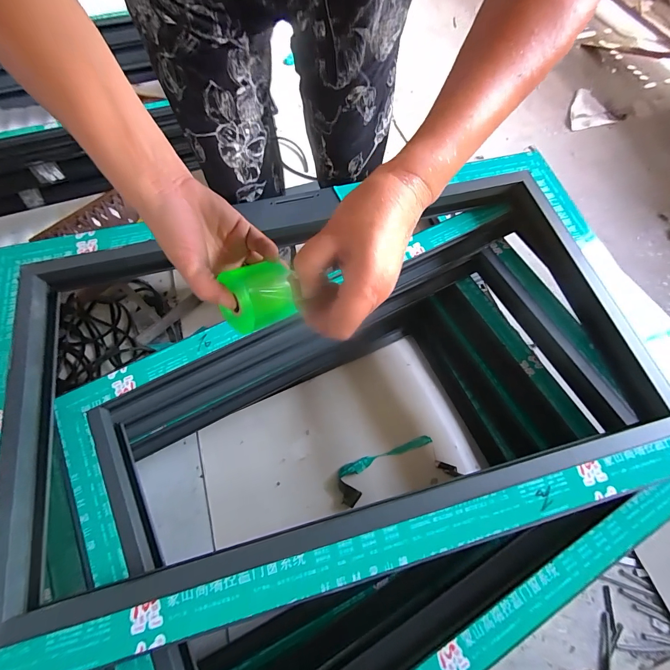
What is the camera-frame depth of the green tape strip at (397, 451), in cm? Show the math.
Edges: (337, 475), (430, 437)
True span across the view ≈ 25.5 cm
Span in the image = √((430 - 337)² + (475 - 437)²) = 100 px
Focal length ≈ 330 px
Distance from the camera = focal length · true span / span in the image = 330 · 25.5 / 100 = 84.2 cm
